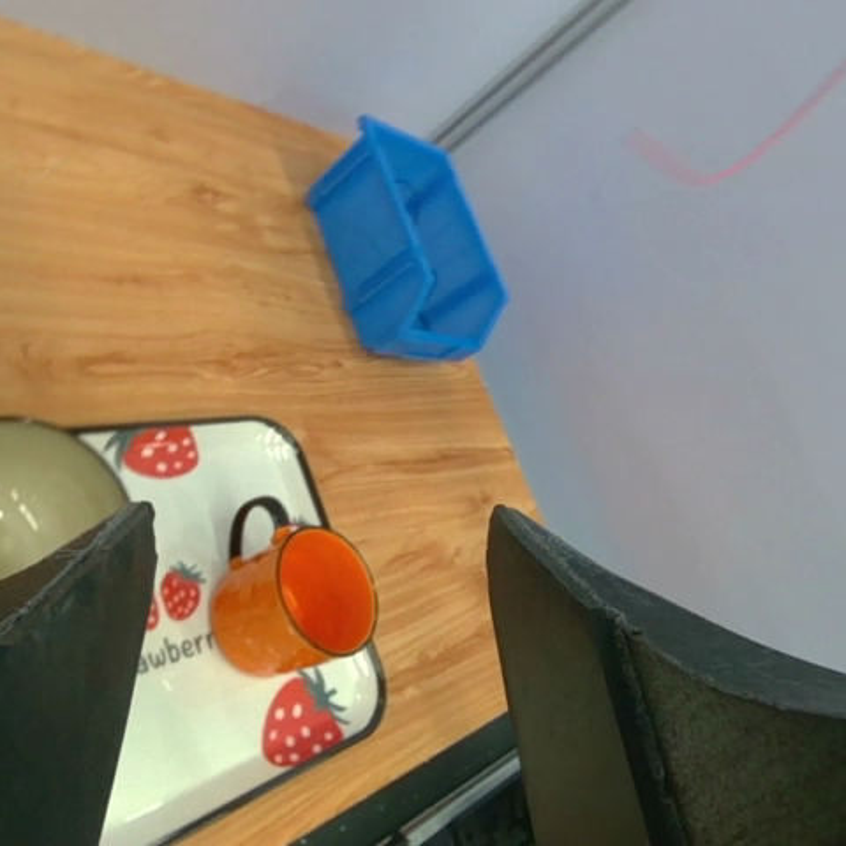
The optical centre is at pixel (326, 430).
Q1. Using the camera's axis convention (x right, y up, z backward), give the vector in m that goes from the gripper's fingertips to the orange mug.
A1. -0.025, -0.110, -0.332

